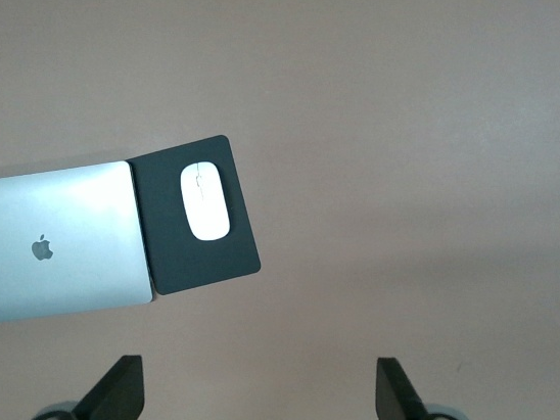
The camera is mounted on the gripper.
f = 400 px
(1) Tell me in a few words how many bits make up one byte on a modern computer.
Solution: Eight bits
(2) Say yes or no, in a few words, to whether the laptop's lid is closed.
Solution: Yes, it's closed.
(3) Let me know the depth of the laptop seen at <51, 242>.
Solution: Somewhere near 58.3 centimetres.
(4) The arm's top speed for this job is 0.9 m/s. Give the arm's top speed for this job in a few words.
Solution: 0.9 m/s
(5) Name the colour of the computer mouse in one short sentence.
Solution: The mouse is white.
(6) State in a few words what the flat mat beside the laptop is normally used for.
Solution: Moving a mouse on
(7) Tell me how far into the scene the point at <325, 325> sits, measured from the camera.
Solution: About 59.2 centimetres from the camera.
